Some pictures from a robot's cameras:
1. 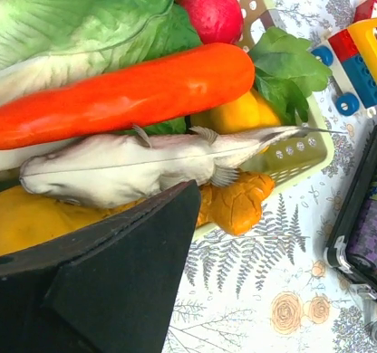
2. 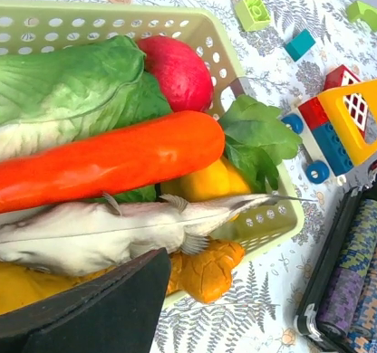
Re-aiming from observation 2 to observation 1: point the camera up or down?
down
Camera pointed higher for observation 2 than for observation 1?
yes
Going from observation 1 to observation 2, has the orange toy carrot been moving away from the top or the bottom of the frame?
the top
